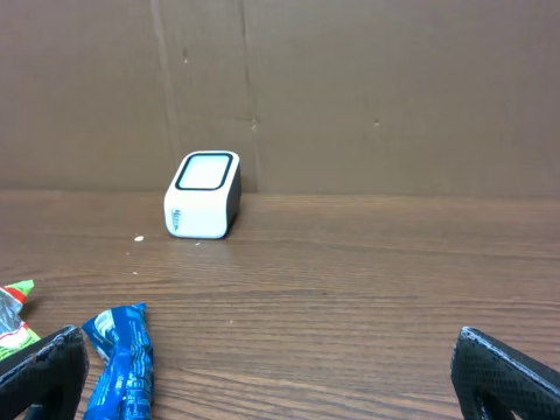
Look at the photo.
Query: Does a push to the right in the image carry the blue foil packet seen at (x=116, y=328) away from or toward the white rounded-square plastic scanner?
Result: toward
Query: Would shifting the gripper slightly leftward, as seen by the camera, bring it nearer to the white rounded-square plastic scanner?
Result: yes
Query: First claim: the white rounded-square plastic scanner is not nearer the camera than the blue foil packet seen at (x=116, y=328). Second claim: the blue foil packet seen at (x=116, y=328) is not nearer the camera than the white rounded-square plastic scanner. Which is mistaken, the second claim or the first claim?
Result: the second claim
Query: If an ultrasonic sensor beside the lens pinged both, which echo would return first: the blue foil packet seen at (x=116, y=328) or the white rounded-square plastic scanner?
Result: the blue foil packet
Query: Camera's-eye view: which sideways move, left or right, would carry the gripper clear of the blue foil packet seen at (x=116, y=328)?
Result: right
